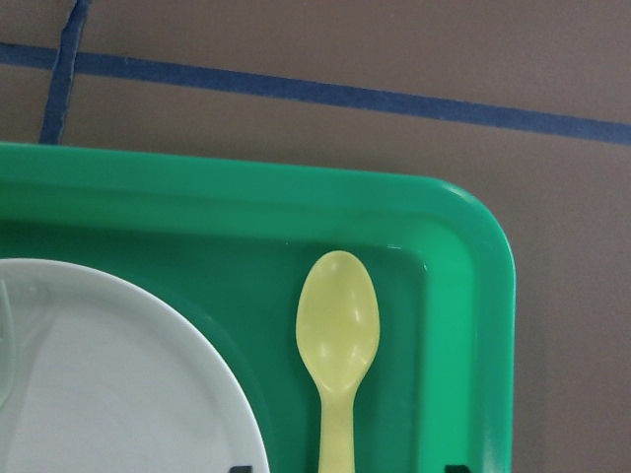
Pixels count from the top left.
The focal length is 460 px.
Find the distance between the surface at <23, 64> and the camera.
Around 20.4 centimetres.
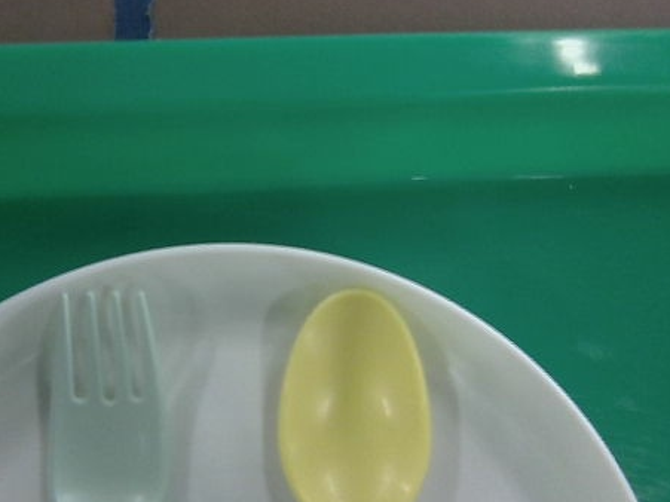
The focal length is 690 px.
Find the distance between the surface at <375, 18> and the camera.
Around 18.2 centimetres.
